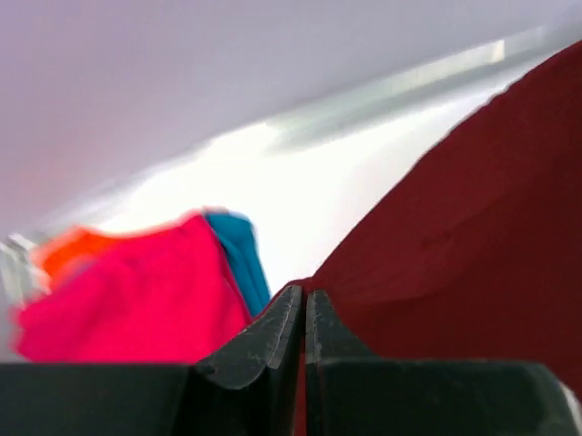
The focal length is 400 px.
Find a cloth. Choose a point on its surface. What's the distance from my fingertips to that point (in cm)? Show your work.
Where the fingertips would meet: at (305, 294), depth ~ 14.9 cm
Cloth: at (158, 299), depth ~ 44.9 cm
Ahead = object depth - fingertip depth = 44.9 - 14.9 = 30.0 cm
Right of the fingertips ~ -17.8 cm
Down from the fingertips ~ 4.0 cm
Total distance = sqrt(ahead**2 + right**2 + down**2) = sqrt(30.0**2 + (-17.8)**2 + 4.0**2) = 35.1 cm
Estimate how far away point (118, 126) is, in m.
0.467
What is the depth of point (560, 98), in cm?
24.3
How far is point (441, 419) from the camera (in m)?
0.031
